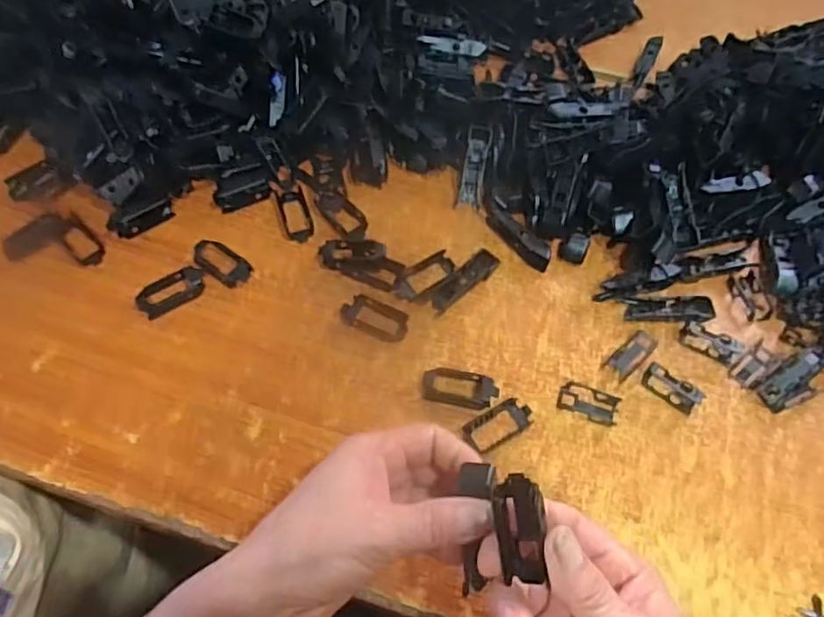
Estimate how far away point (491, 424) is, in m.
0.41
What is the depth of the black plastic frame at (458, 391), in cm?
42.5
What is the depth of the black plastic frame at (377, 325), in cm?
45.4
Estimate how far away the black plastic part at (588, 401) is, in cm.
42.4
